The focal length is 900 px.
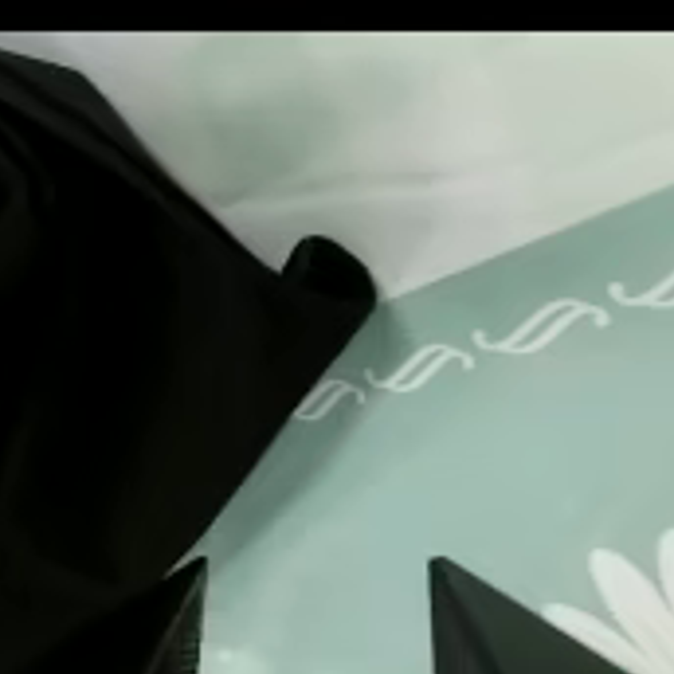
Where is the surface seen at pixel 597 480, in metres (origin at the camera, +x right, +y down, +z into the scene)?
(0.064, 0.035, 0.219)

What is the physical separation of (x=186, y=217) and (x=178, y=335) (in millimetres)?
38

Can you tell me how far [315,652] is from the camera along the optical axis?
0.300 m

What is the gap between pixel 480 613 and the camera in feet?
0.523

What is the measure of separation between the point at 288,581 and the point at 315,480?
0.044 metres

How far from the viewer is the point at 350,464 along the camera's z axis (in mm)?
265

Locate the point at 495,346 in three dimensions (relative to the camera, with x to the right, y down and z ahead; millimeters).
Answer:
(40, 3, 227)

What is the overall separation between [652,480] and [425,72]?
0.360 feet

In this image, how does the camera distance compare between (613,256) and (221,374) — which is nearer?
(613,256)

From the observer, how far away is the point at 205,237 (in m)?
0.270

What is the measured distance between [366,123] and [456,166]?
0.088 ft

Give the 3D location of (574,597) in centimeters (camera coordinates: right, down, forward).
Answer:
(6.2, 6.8, 23.3)

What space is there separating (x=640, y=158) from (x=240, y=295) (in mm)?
120

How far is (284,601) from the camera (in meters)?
0.301

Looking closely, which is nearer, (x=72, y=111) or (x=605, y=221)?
(x=605, y=221)

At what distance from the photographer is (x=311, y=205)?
0.813 ft

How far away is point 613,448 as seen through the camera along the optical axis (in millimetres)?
215

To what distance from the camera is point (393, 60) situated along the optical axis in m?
0.221

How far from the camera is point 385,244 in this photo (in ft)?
0.780

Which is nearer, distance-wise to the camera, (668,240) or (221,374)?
(668,240)

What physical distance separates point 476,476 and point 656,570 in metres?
0.050
